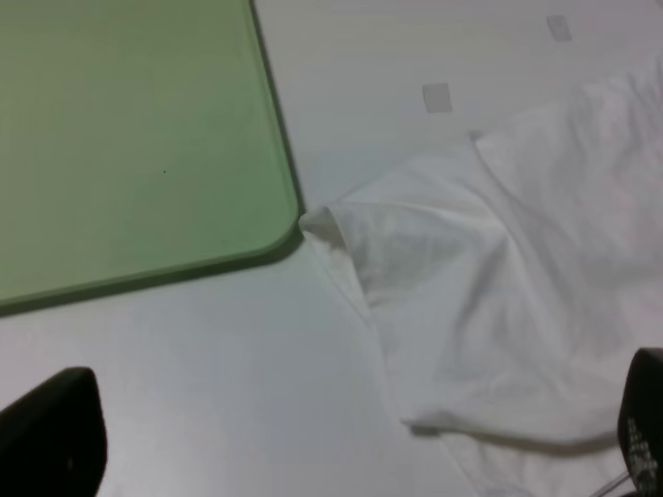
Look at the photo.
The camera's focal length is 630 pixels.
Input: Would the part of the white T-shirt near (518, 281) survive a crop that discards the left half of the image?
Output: Yes
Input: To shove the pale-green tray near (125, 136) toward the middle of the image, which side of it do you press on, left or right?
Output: Left
